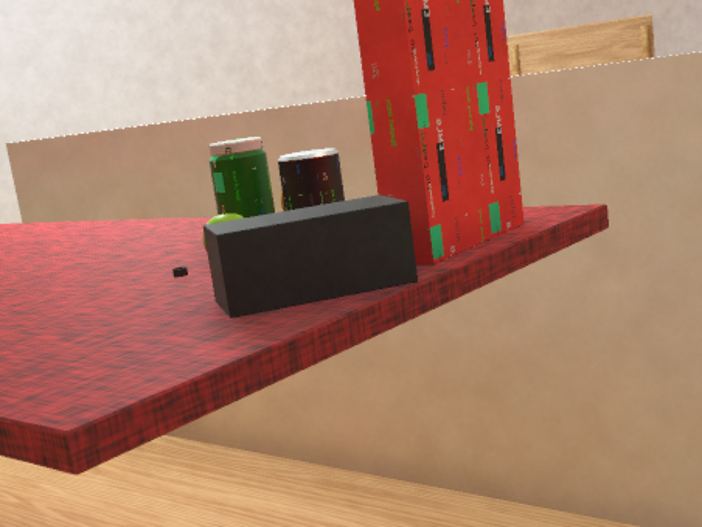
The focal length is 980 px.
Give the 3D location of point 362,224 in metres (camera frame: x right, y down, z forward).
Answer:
(0.010, -0.034, 0.876)

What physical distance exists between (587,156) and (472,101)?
1.876 ft

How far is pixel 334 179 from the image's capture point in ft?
3.840

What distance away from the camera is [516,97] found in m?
1.604

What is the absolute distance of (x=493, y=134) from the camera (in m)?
1.069

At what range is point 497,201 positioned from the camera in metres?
1.078

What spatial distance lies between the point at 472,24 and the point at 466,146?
0.128m

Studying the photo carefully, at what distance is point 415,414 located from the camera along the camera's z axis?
1.883 metres

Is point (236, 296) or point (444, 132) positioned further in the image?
point (444, 132)

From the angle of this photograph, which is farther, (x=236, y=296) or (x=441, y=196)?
(x=441, y=196)

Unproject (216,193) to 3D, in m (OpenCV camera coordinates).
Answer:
(-0.171, -0.089, 1.240)

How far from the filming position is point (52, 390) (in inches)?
27.45

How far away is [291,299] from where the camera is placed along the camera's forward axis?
2.841ft

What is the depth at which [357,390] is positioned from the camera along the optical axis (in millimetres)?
1963

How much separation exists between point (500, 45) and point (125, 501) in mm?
1349

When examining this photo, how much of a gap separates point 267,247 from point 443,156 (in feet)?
0.749
